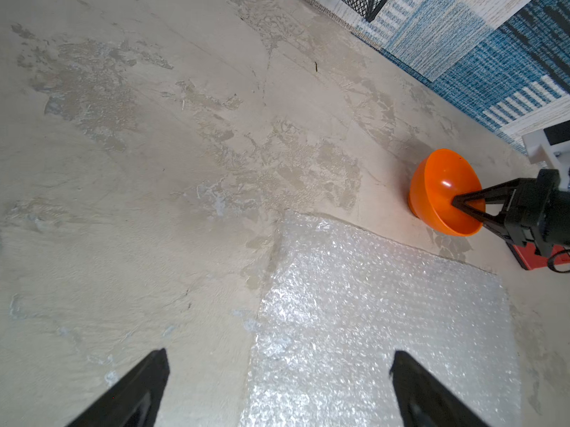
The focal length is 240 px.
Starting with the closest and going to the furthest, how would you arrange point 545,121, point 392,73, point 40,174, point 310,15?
point 40,174 → point 310,15 → point 392,73 → point 545,121

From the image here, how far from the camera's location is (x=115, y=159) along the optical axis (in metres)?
0.21

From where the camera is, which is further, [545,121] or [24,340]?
[545,121]

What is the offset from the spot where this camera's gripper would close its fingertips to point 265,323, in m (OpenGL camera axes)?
(-0.019, -0.053, -0.142)

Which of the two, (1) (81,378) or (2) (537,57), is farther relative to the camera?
(2) (537,57)

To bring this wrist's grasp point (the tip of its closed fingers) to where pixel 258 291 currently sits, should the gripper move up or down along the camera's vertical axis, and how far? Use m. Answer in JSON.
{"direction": "down", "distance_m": 0.025}

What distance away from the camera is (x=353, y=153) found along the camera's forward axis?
0.32m

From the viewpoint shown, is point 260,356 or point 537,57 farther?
point 537,57

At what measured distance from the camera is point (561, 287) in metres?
0.45

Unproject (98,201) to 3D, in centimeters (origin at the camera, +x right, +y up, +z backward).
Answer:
(-16.1, 1.0, -20.5)

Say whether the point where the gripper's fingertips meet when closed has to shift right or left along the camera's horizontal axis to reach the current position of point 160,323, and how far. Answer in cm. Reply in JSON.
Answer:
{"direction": "left", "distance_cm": 10.6}

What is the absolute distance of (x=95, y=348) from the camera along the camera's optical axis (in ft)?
0.62

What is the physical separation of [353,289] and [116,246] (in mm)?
244

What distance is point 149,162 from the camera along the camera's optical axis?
0.23 metres

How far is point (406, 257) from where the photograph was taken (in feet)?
1.05

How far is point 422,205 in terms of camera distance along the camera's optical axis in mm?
309

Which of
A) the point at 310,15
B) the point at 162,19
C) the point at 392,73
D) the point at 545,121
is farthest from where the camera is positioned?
the point at 545,121

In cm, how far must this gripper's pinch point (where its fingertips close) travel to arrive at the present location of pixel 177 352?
15.8

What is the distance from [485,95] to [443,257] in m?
0.35

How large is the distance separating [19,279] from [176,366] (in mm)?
134

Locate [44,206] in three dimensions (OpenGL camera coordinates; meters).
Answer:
(-0.194, 0.005, -0.191)

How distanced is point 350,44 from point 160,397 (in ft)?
1.42

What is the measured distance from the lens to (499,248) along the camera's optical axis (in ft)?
1.31

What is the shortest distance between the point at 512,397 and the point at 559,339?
171 mm

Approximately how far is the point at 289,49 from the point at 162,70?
0.16 m

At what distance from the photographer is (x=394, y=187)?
336 millimetres

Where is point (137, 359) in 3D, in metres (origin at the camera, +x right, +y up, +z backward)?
(-0.120, -0.112, -0.197)
